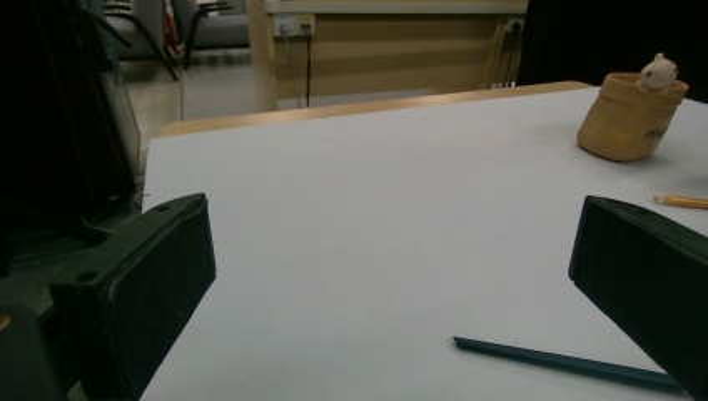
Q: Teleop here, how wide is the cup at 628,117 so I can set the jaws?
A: 0.07m
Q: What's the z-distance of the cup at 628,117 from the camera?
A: 0.36m
